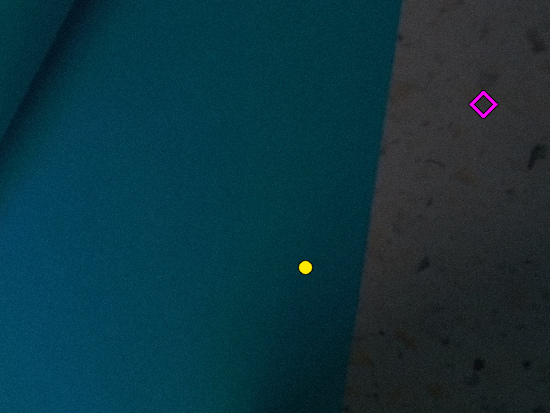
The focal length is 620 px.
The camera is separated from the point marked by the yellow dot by 3.1 in.
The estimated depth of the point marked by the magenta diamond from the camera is 2.6 in.
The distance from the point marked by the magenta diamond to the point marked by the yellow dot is 1.1 in.
